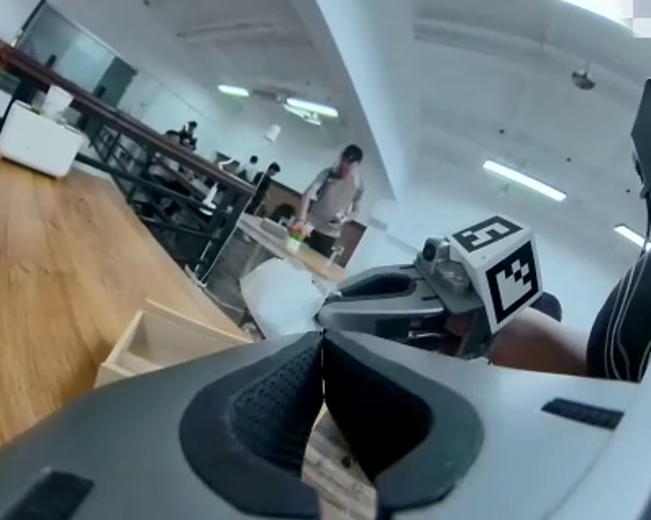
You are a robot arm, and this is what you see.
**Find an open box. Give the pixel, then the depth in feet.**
(161, 340), 0.9 ft

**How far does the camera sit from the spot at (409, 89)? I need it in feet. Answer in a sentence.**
The photo places the spot at (409, 89) at a depth of 8.7 ft.

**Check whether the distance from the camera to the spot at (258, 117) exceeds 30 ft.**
No.

